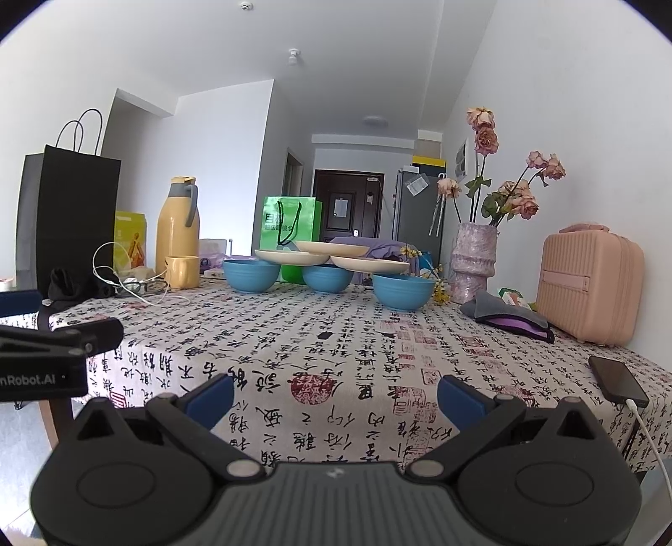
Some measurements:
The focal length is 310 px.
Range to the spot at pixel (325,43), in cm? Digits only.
203.9

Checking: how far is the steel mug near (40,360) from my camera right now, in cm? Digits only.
not in view

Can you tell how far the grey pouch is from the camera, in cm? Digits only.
56.6

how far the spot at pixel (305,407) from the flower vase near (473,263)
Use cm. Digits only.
70.5

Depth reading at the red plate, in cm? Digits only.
not in frame

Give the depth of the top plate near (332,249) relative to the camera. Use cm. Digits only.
74.6

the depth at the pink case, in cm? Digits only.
46.0

